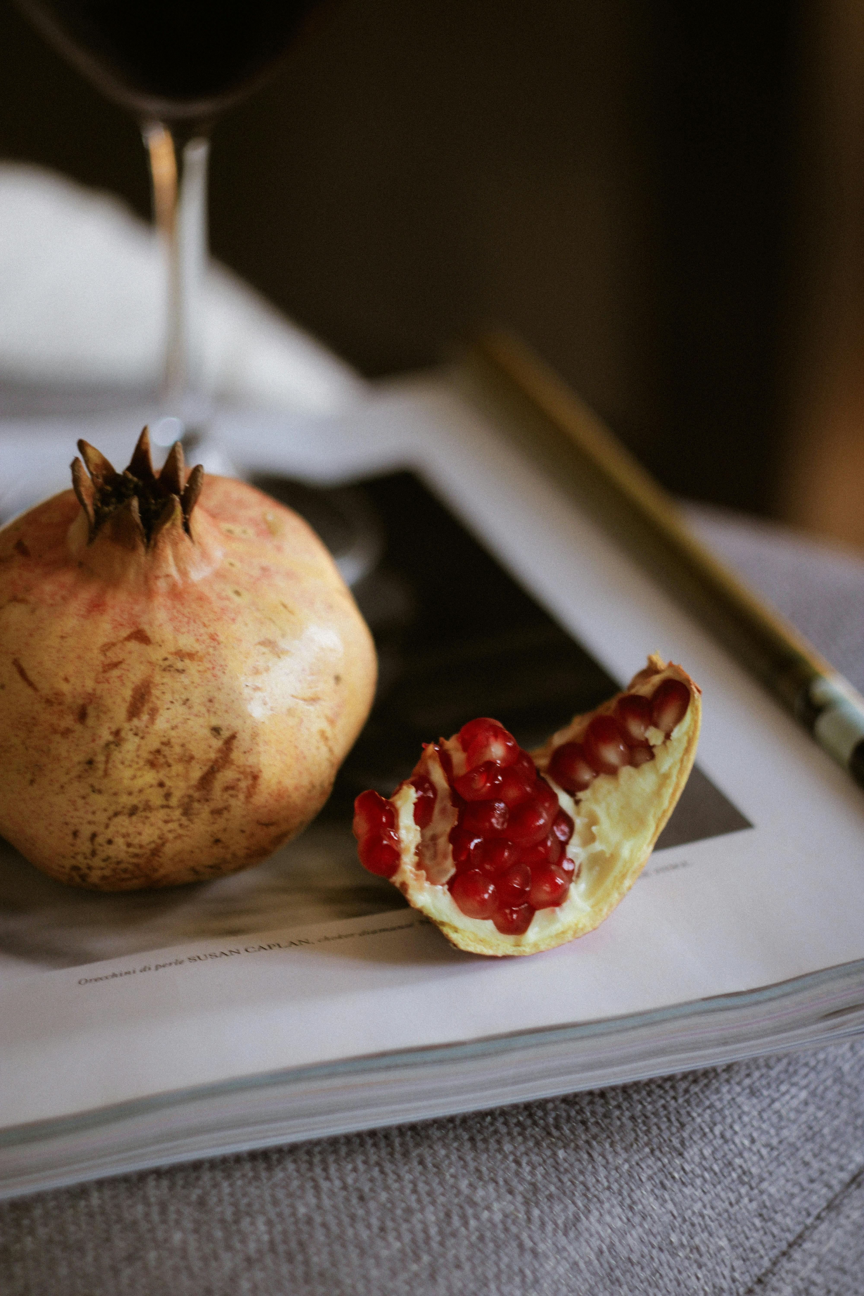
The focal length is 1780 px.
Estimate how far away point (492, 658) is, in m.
0.470
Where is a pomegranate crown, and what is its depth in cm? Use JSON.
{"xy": [136, 490], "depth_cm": 36.4}
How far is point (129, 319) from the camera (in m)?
0.656
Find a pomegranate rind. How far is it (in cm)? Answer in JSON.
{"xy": [592, 841], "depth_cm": 37.3}
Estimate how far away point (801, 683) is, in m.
0.444
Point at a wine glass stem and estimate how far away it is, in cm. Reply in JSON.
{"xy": [181, 267], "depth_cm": 49.6}
